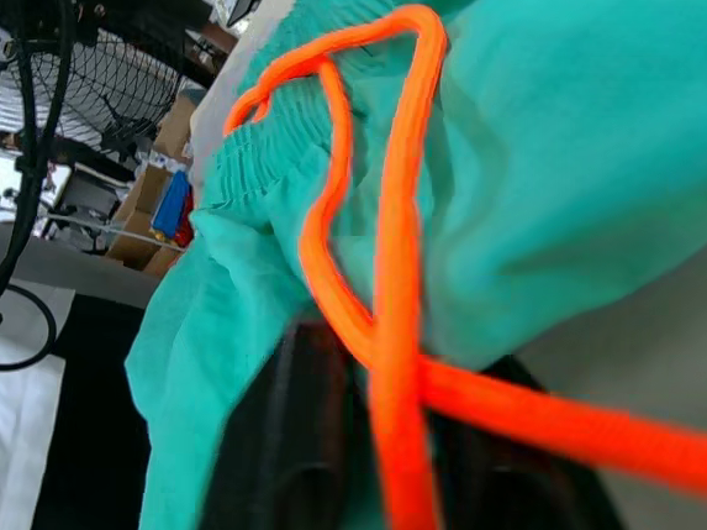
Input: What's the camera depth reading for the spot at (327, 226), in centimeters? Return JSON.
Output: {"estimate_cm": 9.1}
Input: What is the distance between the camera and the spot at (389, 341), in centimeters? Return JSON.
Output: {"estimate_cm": 6.2}
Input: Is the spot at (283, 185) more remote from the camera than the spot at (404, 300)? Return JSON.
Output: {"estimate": true}
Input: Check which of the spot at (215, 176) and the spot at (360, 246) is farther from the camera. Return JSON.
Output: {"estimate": "spot at (215, 176)"}
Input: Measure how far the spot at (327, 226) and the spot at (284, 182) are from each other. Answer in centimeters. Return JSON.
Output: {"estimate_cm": 3.8}
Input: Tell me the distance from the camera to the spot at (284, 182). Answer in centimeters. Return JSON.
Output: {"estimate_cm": 12.4}
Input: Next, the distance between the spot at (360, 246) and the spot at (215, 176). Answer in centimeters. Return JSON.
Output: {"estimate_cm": 8.6}
